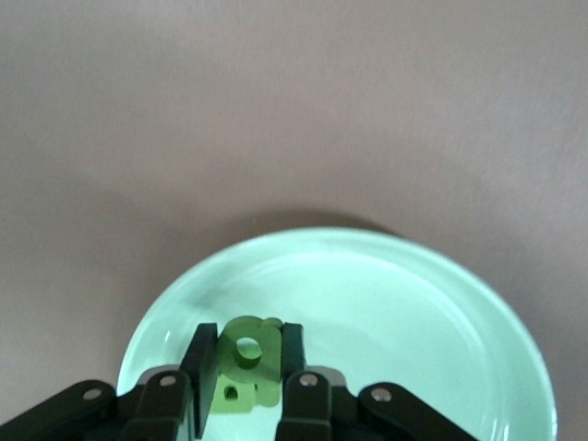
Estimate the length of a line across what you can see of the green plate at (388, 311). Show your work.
Real span: about 16.5 cm
Opposite edges: (159, 297), (544, 364)
Span in the image = sqrt((544 - 159)^2 + (364 - 297)^2) = 391 px
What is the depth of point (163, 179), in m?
0.202
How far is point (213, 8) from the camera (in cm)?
18.4
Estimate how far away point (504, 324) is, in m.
0.176
